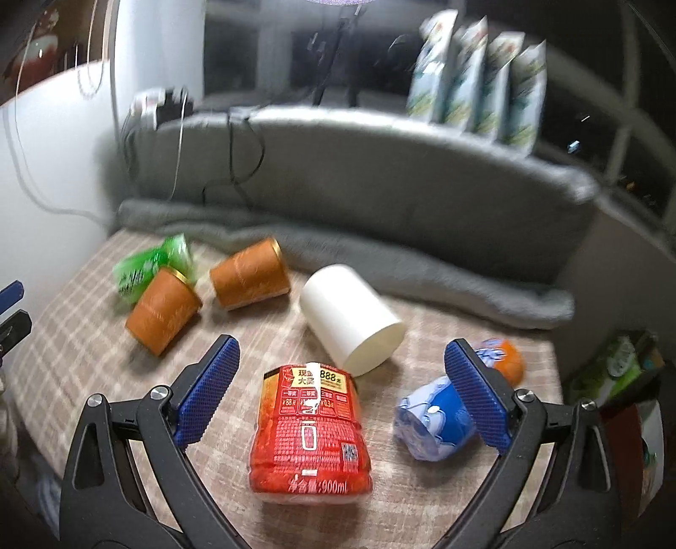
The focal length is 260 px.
The blue bottle seen at (440, 416) and the red-labelled plastic bottle seen at (311, 435): which is further from the camera? The blue bottle lies farther out.
Point (308, 143) and point (254, 229): which is further from the camera? Point (254, 229) lies farther out.
Point (402, 438) and point (472, 159): which is further from the camera? Point (472, 159) lies farther out.
